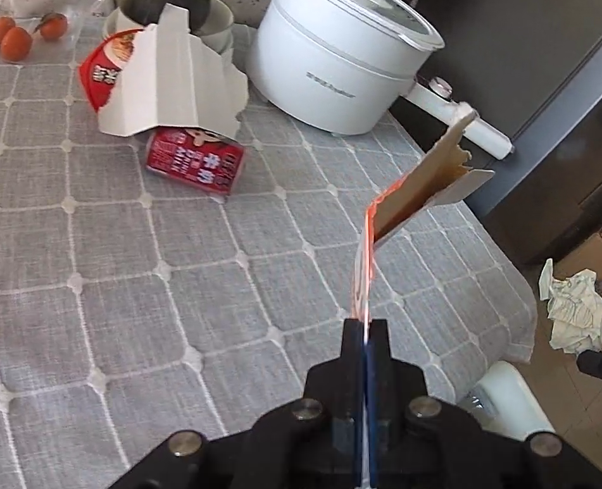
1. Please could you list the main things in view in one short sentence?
There is a white pot with a handle, a red can, pieces of torn card, some orange fruit, white bowls, a patterned tablecloth and a black gripper.
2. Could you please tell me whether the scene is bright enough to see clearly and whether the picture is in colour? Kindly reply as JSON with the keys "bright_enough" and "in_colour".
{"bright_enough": true, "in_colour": true}
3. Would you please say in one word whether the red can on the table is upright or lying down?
Lying
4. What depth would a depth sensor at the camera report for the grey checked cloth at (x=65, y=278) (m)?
0.243 m
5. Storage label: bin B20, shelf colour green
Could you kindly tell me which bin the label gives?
Bin B20
